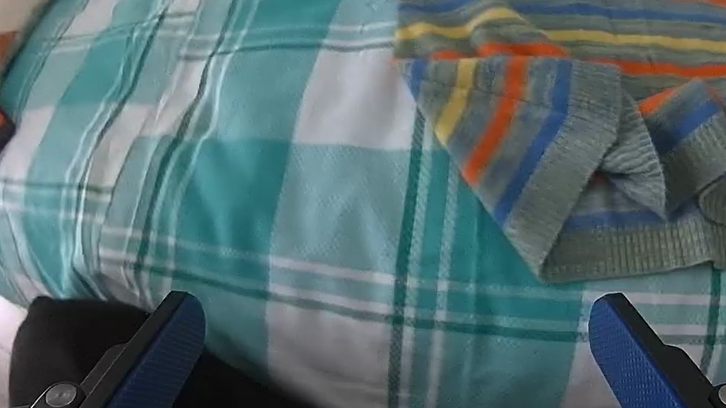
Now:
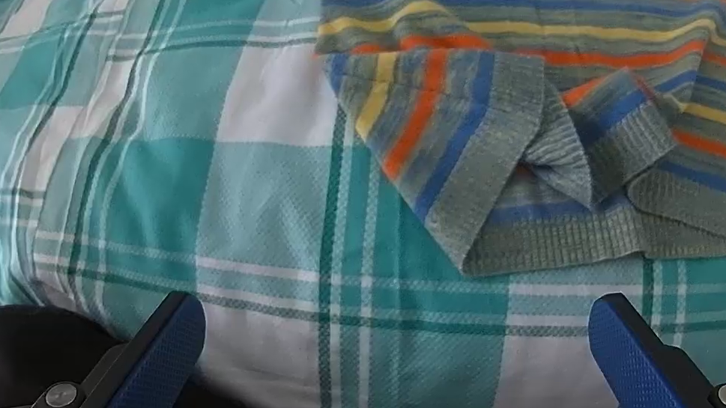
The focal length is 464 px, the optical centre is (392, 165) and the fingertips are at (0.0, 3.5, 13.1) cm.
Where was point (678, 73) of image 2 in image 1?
out of view
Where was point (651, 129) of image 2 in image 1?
[723, 139]
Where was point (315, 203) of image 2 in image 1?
[393, 206]
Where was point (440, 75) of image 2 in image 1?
[520, 82]
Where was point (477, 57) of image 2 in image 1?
[555, 65]
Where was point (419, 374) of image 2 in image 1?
[490, 379]
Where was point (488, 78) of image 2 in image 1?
[567, 85]
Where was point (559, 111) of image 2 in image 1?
[635, 119]
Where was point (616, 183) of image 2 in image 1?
[689, 192]
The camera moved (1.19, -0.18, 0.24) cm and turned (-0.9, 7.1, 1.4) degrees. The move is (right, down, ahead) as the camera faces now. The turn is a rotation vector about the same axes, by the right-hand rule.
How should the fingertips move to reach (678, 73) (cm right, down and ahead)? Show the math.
Same point in image 1: out of view, so can't triangulate
Estimated depth ≈ 25.1 cm
Right of the camera ≈ 18.2 cm
Down from the camera ≈ -5.8 cm
Offset = (right, down, depth) - fingertips = (18.2, -5.8, 25.1) - (0.0, 3.5, 13.1) = (18.2, -9.3, 12.0) cm
If I closed now, would that point be between the fingertips? no
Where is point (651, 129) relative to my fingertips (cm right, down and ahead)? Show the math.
Same point in image 1: (723, 139)
Lens distortion: too large to triangulate
Estimated depth ≈ 20.9 cm
Right of the camera ≈ 13.1 cm
Down from the camera ≈ -1.8 cm
Offset = (right, down, depth) - fingertips = (13.1, -1.8, 20.9) - (0.0, 3.5, 13.1) = (13.1, -5.3, 7.8) cm
If I closed now, would that point be between the fingertips? no
